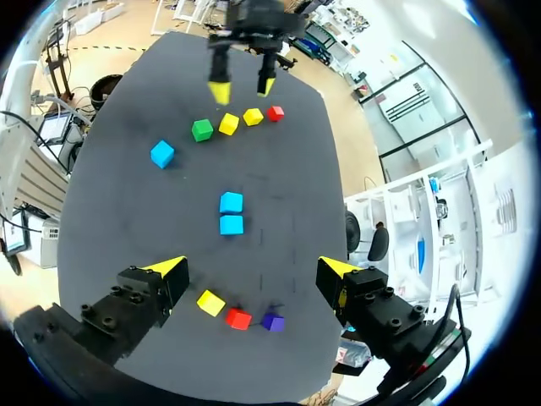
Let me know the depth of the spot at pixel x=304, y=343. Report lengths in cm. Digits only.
32.1

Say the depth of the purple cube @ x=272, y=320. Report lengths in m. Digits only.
0.272

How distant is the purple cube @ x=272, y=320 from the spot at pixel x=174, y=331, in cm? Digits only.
17.8

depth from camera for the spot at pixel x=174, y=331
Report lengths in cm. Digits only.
21.0

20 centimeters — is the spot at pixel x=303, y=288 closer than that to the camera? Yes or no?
no

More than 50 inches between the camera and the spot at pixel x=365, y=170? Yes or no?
yes

